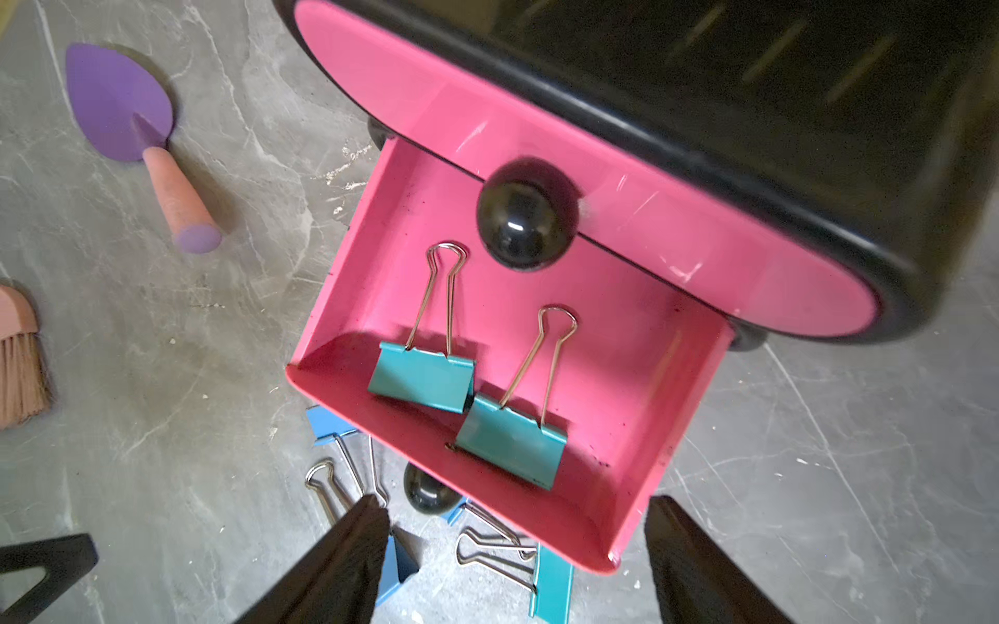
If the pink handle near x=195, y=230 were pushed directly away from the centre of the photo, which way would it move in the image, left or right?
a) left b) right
a
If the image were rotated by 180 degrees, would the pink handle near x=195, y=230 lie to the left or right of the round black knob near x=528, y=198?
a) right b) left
a
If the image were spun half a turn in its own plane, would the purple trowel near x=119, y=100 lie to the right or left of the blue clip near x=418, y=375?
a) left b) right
b
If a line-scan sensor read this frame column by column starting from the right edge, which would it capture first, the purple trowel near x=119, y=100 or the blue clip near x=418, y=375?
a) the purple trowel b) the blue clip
b
